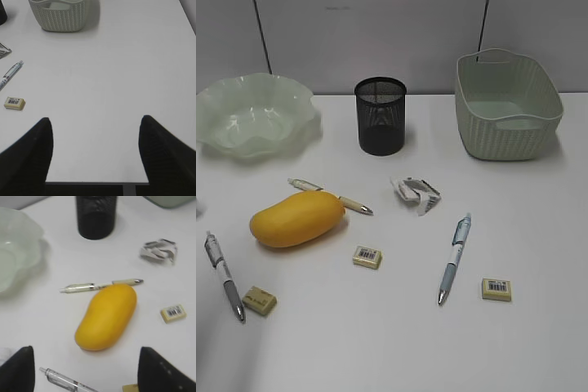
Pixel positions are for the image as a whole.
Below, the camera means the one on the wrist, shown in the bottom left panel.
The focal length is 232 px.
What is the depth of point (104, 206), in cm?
41.1
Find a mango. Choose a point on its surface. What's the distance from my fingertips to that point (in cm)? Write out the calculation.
Where the fingertips would meet: pixel (85, 369), depth ≈ 12.0 cm
Mango: pixel (107, 316), depth ≈ 32.3 cm
Ahead = object depth - fingertip depth = 32.3 - 12.0 = 20.3 cm
Right of the fingertips ≈ 3.5 cm
Down from the fingertips ≈ -1.2 cm
Straight-line distance = √(ahead² + right² + down²) = √(20.3² + 3.5² + (-1.2)²) = 20.6 cm
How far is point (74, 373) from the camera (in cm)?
33.7
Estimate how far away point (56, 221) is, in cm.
51.5
